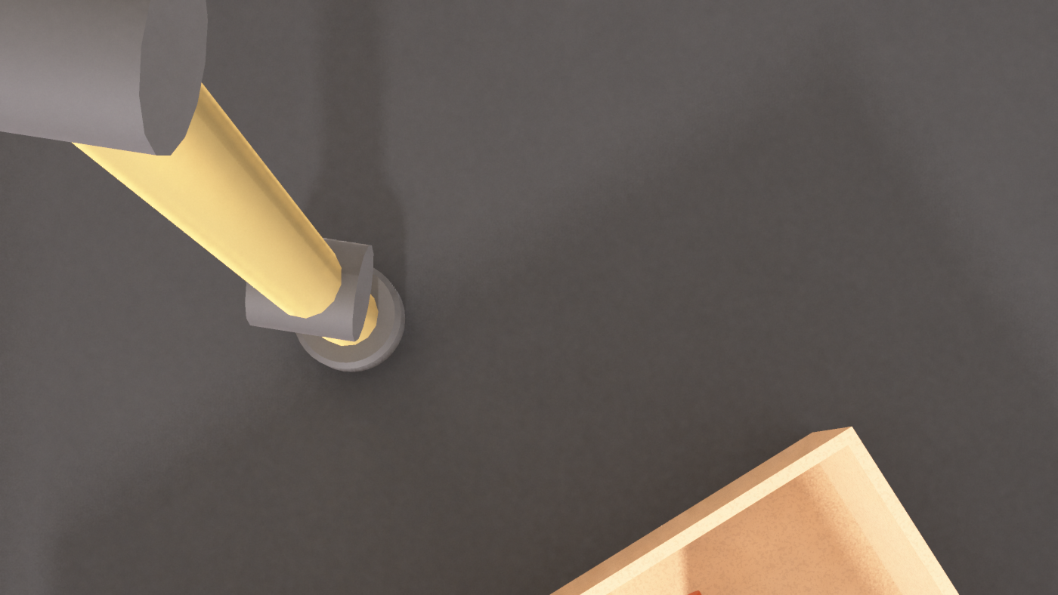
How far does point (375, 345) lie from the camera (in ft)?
2.997

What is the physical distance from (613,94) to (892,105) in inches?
8.01

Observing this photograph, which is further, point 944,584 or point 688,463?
point 688,463

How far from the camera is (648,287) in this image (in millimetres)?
953

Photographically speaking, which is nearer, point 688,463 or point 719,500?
point 719,500

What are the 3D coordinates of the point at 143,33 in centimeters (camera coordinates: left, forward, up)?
(9.9, 34.1, 6.8)

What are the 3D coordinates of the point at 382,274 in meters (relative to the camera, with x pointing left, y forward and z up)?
(0.102, 0.924, 0.016)

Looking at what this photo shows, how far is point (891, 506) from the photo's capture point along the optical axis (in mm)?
813

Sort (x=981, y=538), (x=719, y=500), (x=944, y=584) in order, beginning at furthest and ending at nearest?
1. (x=981, y=538)
2. (x=719, y=500)
3. (x=944, y=584)

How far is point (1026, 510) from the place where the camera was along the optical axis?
0.930 m

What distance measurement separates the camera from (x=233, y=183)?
0.491 meters

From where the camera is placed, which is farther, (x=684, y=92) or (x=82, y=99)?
(x=684, y=92)

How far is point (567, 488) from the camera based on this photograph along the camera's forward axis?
0.934 m

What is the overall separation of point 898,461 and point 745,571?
0.133 meters

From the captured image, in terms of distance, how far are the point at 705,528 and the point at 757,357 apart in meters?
0.175

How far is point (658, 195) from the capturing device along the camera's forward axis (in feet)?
3.154

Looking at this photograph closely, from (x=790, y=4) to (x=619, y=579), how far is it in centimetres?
44.6

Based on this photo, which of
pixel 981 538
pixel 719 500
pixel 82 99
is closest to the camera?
pixel 82 99

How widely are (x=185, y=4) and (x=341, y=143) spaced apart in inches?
23.62

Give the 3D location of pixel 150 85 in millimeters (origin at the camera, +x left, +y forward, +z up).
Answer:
(100, 352, 56)

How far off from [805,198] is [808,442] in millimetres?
186

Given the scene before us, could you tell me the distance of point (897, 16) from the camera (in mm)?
978

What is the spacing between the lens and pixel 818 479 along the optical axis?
93.1 cm
